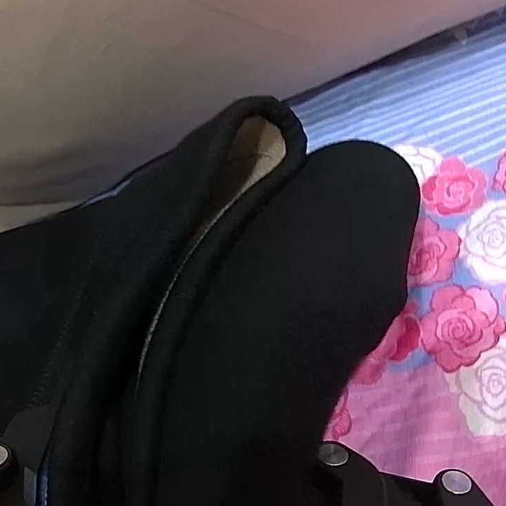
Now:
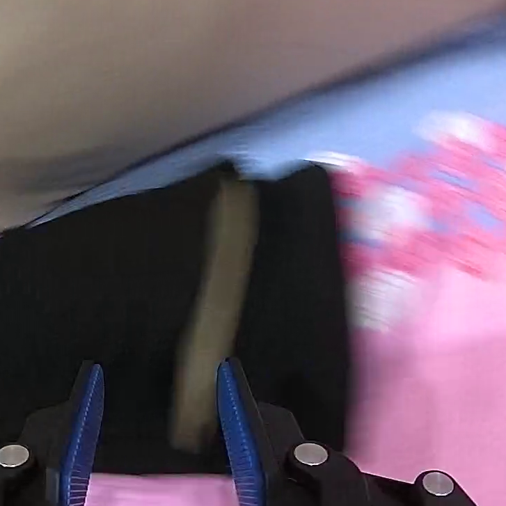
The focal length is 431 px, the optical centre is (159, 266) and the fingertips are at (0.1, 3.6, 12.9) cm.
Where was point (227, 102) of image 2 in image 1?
[257, 74]
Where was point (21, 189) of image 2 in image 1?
[3, 201]
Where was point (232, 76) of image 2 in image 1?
[260, 36]
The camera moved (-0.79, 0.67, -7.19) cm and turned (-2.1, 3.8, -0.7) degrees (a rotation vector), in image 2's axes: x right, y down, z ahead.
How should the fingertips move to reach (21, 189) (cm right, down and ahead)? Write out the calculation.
Same point in image 1: (3, 201)
Lens distortion: small
Corrected for the turn = (3, 201) rotated by (2.1, -3.8, 0.7) degrees = (-30, 181)
Parallax in x = -30 - 21 = -51 px
Pixels from centre = -30 - 159 = -189 px
Depth = (focal length · move right - pixels from centre · move ahead) / parallax = (431 · (-0.79) - (-189) · (-7.19)) / (-51) = (-340.49 - 1358.91) / (-51) = -1699.4 / (-51) = 33.3 cm
Right of the camera ≈ -11.3 cm
Down from the camera ≈ -6.2 cm
From the fingertips = (right, down, depth) - fingertips = (-11.3, -6.2, 33.3) - (0.1, 3.6, 12.9) = (-11.4, -9.8, 20.4) cm
If I closed now, would that point be between the fingertips? no
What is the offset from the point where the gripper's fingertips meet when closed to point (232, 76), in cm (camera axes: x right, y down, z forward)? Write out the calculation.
Same point in image 1: (260, 36)
Lens distortion: too large to triangulate
Depth ≈ 23.7 cm
Right of the camera ≈ 4.3 cm
Down from the camera ≈ -11.3 cm
From the fingertips = (right, down, depth) - fingertips = (4.3, -11.3, 23.7) - (0.1, 3.6, 12.9) = (4.2, -14.9, 10.8) cm
If I closed now, would that point be between the fingertips? no
